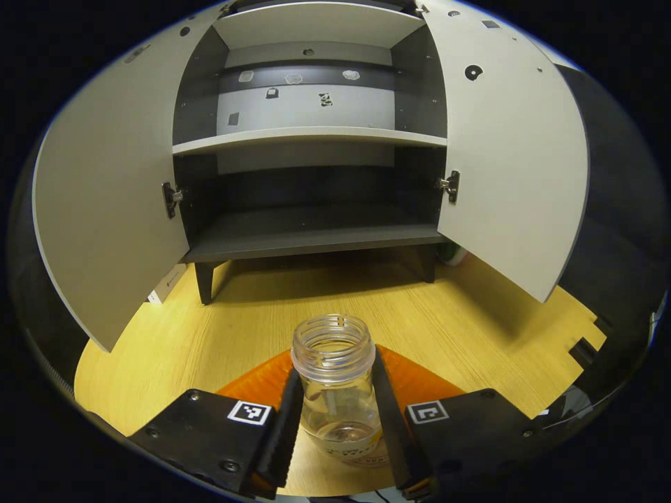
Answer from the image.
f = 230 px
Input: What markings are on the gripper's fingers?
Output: Black and white square tags
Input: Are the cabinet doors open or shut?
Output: Both cabinet doors are wide open.
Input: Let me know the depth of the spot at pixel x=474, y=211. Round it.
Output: 27 centimeters
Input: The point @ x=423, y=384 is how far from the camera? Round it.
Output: 9 centimeters
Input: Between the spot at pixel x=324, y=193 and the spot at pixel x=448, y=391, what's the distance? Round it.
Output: 53 centimeters
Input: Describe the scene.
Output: A gripper with black and orange fingers holds a clear, open-topped container above a light wood surface. Behind it stands a small dark grey and white cabinet on short legs. The wide-angle view is dark around the edges.
